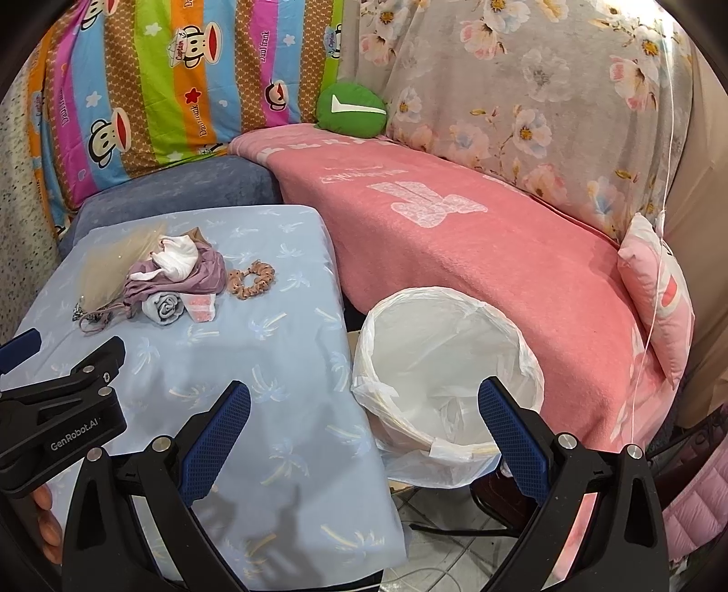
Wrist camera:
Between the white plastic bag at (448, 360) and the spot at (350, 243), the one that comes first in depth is the white plastic bag at (448, 360).
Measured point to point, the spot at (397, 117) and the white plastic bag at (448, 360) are 115.3cm apart.
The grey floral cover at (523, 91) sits 63.5cm from the camera.
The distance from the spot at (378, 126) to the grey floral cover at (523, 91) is 73.0cm.
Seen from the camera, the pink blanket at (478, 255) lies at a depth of 46.6cm.
